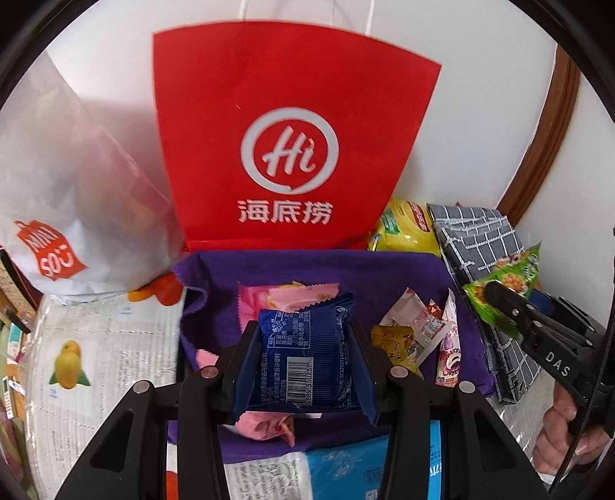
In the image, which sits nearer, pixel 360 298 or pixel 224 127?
pixel 224 127

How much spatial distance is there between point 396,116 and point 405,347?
0.666ft

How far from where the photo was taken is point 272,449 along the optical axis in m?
0.14

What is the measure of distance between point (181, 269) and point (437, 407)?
246mm

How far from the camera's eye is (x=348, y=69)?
12.8 cm

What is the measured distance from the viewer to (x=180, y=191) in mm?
194

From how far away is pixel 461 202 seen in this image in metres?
0.42

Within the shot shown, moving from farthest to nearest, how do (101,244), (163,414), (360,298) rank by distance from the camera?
(360,298)
(101,244)
(163,414)

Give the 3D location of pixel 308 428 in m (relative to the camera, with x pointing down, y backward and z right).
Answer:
(0.146, -0.179, 0.005)

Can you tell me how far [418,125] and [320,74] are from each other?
3.88 inches

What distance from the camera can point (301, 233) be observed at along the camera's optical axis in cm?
26.0

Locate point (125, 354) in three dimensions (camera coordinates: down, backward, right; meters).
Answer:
(0.096, -0.194, -0.195)

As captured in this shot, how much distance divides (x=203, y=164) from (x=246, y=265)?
125mm

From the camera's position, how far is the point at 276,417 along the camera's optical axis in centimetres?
12.9

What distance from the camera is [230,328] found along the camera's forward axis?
0.24 metres

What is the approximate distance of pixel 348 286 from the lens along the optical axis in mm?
291

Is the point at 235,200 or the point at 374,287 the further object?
the point at 374,287

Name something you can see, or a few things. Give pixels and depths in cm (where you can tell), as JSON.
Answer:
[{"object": "dark blue snack packet", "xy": [303, 357], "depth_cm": 9.9}, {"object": "red paper bag", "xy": [291, 146], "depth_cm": 18.1}, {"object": "white plastic bag", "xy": [73, 215]}, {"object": "purple felt bin", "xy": [307, 269], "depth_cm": 28.7}]
